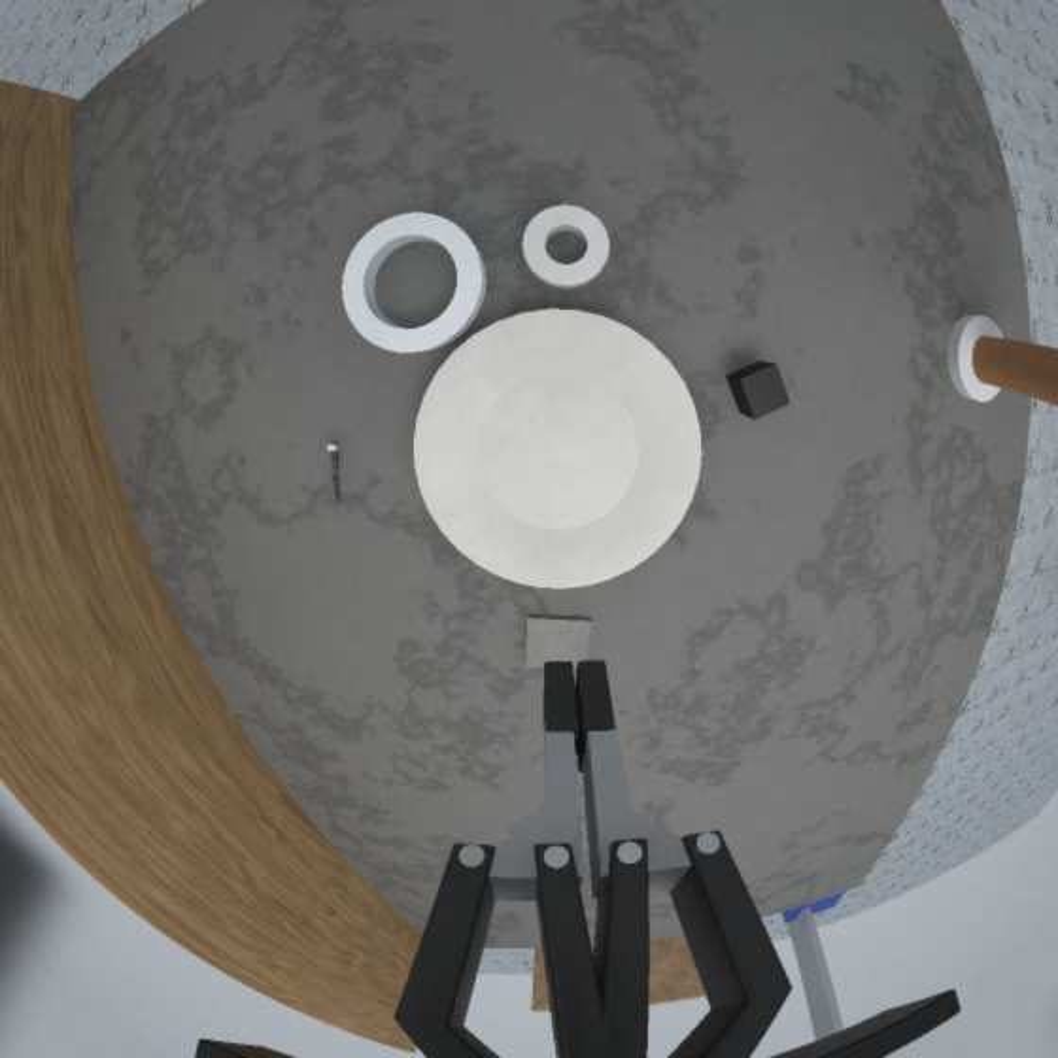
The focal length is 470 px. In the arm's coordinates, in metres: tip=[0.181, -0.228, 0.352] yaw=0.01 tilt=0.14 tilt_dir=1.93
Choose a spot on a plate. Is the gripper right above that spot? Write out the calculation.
Plate: at (558, 448)
Going straight down, the gripper lands at: (562, 448)
Gap right in the picture ≈ -0.004 m
Gap up in the picture ≈ 0.000 m
Picture right, in the arm's axes = (cos(yaw), sin(yaw)) = (cos(0.01), sin(0.01)) = (1.000, 0.010)
Picture up, in the arm's axes = (-sin(yaw), cos(yaw)) = (-0.010, 1.000)
Move = gap right × picture right + gap up × picture up = -0.004 × (1.000, 0.010) + 0.000 × (-0.010, 1.000) = (-0.004, 0.000) m
Target = tip + move = (0.181, -0.228) + (-0.004, 0.000) = (0.177, -0.228) m
Distance to move = √((-0.004)² + 0.000²) = 0.004 m
Lined up (within 0.02 m)? 0.004 < 0.02, so yes
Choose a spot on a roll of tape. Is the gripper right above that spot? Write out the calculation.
Roll of tape: at (571, 223)
Going straight down, the gripper lands at: (562, 448)
Gap right in the picture ≈ 0.006 m
Gap up in the picture ≈ 0.180 m
Picture right, in the arm's axes = (cos(yaw), sin(yaw)) = (cos(0.01), sin(0.01)) = (1.000, 0.010)
Picture up, in the arm's axes = (-sin(yaw), cos(yaw)) = (-0.010, 1.000)
Move = gap right × picture right + gap up × picture up = 0.006 × (1.000, 0.010) + 0.180 × (-0.010, 1.000) = (0.004, 0.180) m
Target = tip + move = (0.181, -0.228) + (0.004, 0.180) = (0.185, -0.048) m
Distance to move = √(0.004² + 0.180²) = 0.180 m
Lined up (within 0.02 m)? 0.180 ≥ 0.02, so no
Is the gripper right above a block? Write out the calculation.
Block: at (758, 390)
Going straight down, the gripper lands at: (562, 448)
Gap right in the picture ≈ 0.152 m
Gap up in the picture ≈ 0.059 m
Picture right, in the arm's axes = (cos(yaw), sin(yaw)) = (cos(0.01), sin(0.01)) = (1.000, 0.010)
Picture up, in the arm's axes = (-sin(yaw), cos(yaw)) = (-0.010, 1.000)
Move = gap right × picture right + gap up × picture up = 0.152 × (1.000, 0.010) + 0.059 × (-0.010, 1.000) = (0.151, 0.061) m
Target = tip + move = (0.181, -0.228) + (0.151, 0.061) = (0.332, -0.167) m
Distance to move = √(0.151² + 0.061²) = 0.163 m
Lined up (within 0.02 m)? 0.163 ≥ 0.02, so no
